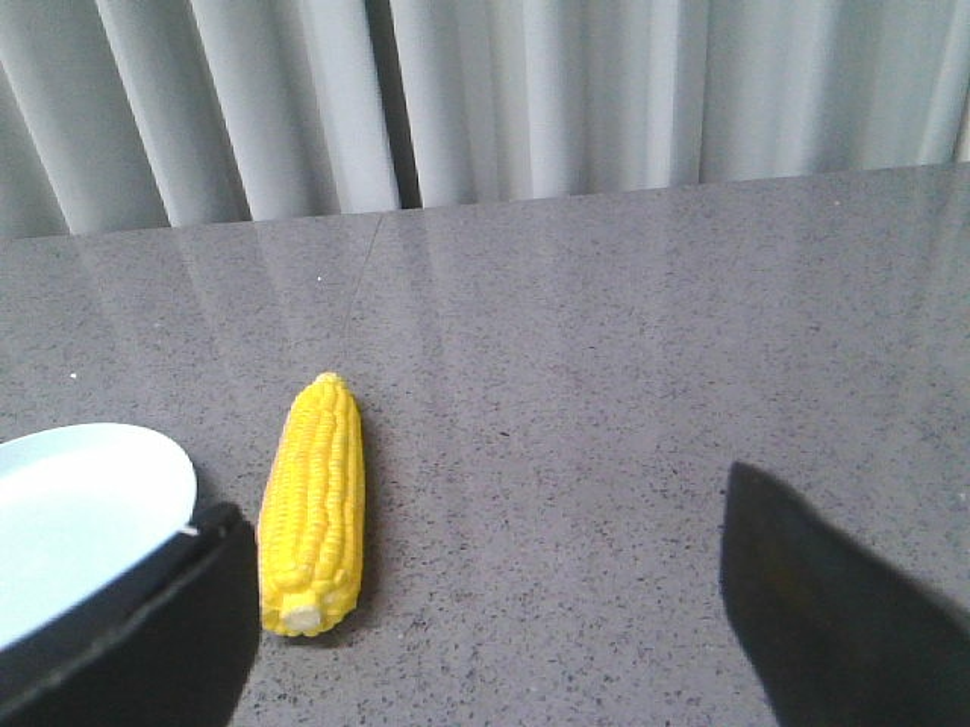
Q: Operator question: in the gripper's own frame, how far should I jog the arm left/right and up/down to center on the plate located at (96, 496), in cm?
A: The sideways and vertical offset from the gripper's axis to the plate located at (96, 496) is 22.4 cm left and 16.0 cm down.
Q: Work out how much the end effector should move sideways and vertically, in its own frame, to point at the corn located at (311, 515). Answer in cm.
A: The in-plane displacement from the gripper axis to the corn located at (311, 515) amounts to 8.1 cm left and 12.1 cm down.
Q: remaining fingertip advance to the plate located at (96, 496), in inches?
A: The along-axis distance from the fingertips to the plate located at (96, 496) works out to 10.7 in.
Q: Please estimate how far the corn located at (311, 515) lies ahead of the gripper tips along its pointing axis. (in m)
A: Measured along the approach axis, the fingertips are short of the corn located at (311, 515) by 0.194 m.
